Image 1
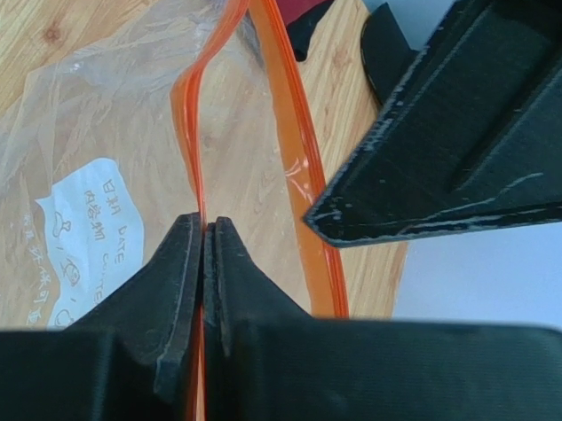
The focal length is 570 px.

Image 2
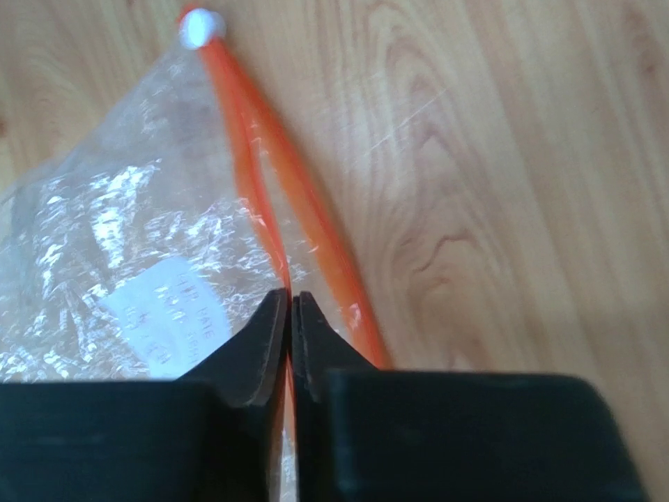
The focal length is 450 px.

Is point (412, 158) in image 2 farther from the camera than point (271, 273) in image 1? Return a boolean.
false

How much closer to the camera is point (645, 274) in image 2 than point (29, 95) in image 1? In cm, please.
21.7 centimeters

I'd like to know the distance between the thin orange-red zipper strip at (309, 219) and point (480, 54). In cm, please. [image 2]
~8.9 centimeters

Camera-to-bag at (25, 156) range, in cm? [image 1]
~36.6 centimeters

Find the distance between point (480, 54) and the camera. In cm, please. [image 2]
~16.6 centimeters

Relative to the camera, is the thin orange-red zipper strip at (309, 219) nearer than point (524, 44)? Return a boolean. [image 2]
false

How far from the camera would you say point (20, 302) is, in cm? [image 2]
~28.2 centimeters

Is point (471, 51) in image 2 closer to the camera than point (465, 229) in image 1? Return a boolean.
false

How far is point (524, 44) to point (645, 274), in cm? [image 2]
~8.6 centimeters

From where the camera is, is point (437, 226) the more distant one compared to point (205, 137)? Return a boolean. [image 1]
false

